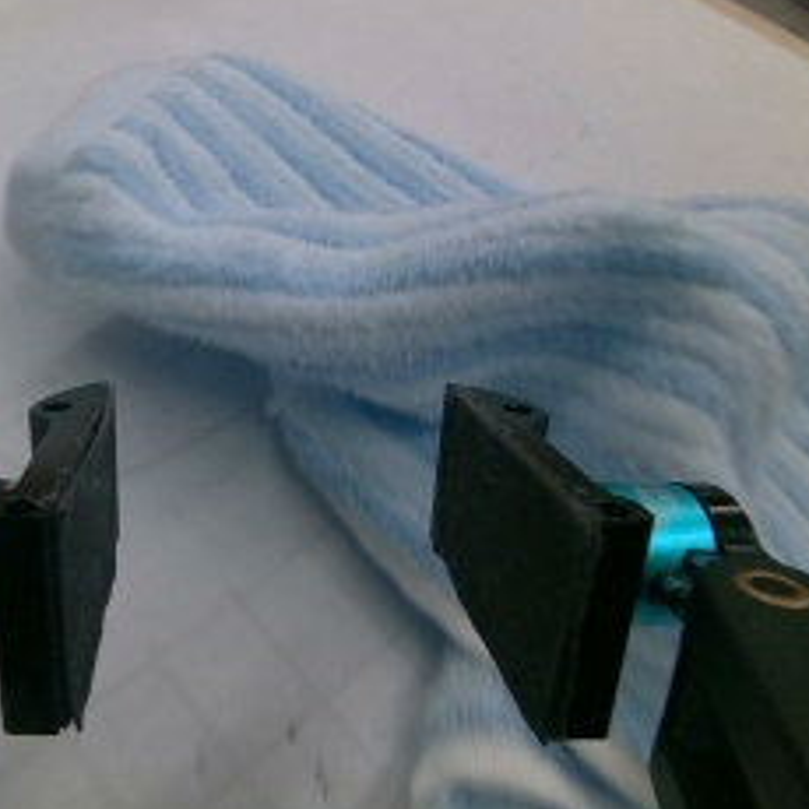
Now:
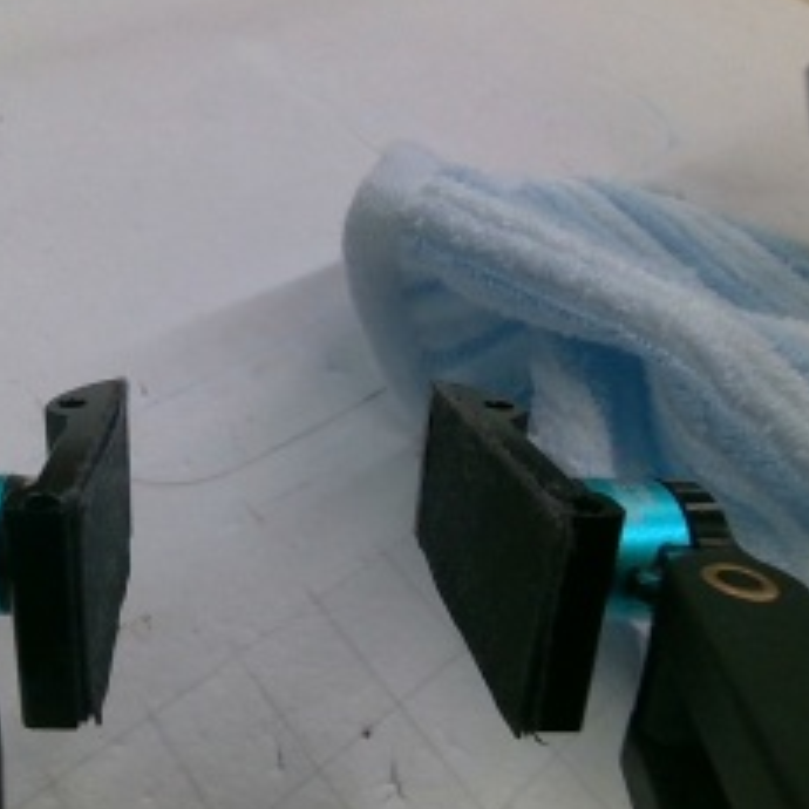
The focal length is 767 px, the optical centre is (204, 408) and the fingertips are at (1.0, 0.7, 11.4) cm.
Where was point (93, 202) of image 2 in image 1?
[2, 182]
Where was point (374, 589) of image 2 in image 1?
[297, 583]
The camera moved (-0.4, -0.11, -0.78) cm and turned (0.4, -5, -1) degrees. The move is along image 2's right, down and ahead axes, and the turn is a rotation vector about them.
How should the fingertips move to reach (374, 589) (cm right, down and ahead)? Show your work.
Same point in image 1: (297, 583)
Lens distortion: small
With the camera's turn undone = (297, 583) rotated by (-0.4, 5, 1) degrees = (363, 593)
Disparity in x = 363 - 374 = -11 px
Pixels from centre = 363 - 204 = 159 px
Depth = (focal length * move right - pixels from centre * move ahead) / disparity = (767 * (-0.4) - 159 * (-0.78)) / (-11) = (-306.8 - (-124.02)) / (-11) = -182.78 / (-11) = 16.6 cm
Right of the camera = (x - centre x) * depth / focal length = (374 - 204) * 16.6 / 767 = 3.7 cm
Down from the camera = (y - centre y) * depth / focal length = (589 - 408) * 16.6 / 767 = 3.9 cm
From the fingertips = (right, down, depth) - fingertips = (3.7, 3.9, 16.6) - (1.0, 0.7, 11.4) = (2.7, 3.2, 5.2) cm
Would the fingertips close on that exact spot? no
